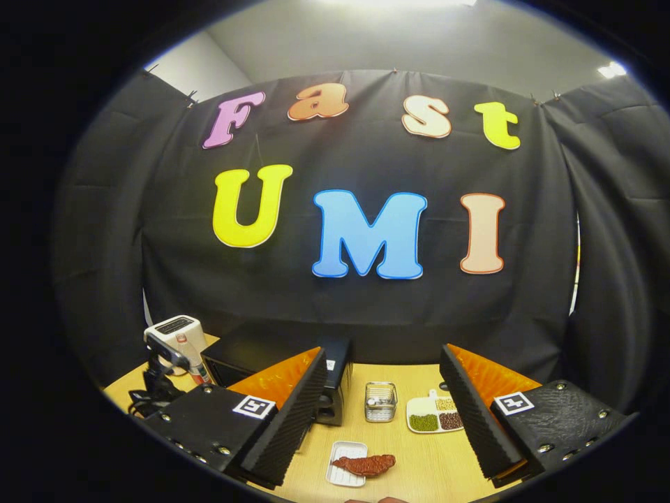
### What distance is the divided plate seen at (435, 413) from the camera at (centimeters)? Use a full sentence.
Seen from the camera, the divided plate seen at (435, 413) lies at a depth of 35.9 centimeters.

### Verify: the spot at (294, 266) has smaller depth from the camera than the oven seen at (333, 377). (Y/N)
N

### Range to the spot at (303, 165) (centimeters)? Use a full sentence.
The range from the camera to the spot at (303, 165) is 65.7 centimeters.

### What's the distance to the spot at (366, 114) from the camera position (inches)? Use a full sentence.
In camera coordinates, the spot at (366, 114) has a depth of 24.6 inches.

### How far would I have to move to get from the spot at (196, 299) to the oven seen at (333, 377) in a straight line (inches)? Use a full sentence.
The 3D distance between the spot at (196, 299) and the oven seen at (333, 377) comes to 25.7 inches.

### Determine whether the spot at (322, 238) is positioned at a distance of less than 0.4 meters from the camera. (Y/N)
N

